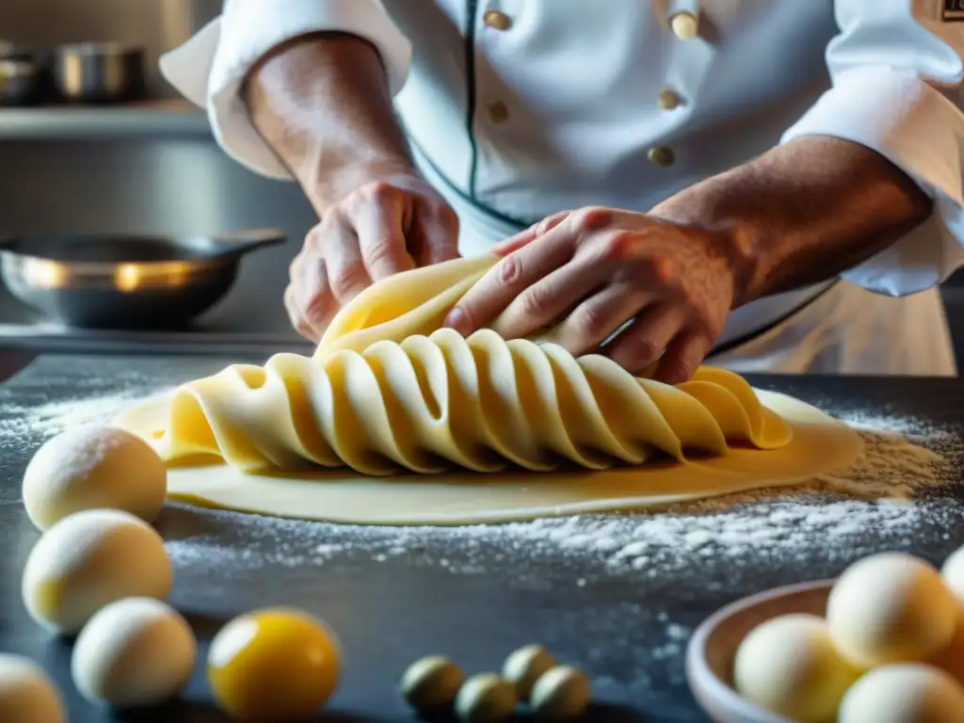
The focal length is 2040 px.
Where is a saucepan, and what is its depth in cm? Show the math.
Pixel: (99, 72)
Edge pixels: (54, 72), (144, 73)
Size in pixels = √((144 - 54)² + (73 - 72)²) = 90 px
Actual size ≈ 16.0 cm
Distance from the camera = focal length × actual size / size in pixels = 2040 × 16.0 / 90 = 362.7 cm
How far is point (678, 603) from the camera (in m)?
1.514
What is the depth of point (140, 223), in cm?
392.1
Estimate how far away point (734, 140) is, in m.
2.339
